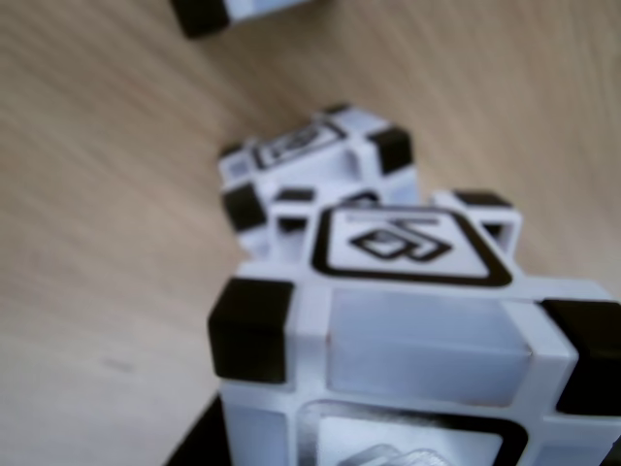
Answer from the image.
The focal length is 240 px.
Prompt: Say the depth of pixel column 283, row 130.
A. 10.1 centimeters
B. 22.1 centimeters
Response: A. 10.1 centimeters

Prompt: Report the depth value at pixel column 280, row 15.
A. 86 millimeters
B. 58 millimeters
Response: A. 86 millimeters

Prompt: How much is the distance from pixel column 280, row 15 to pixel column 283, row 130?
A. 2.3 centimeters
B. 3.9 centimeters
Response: B. 3.9 centimeters

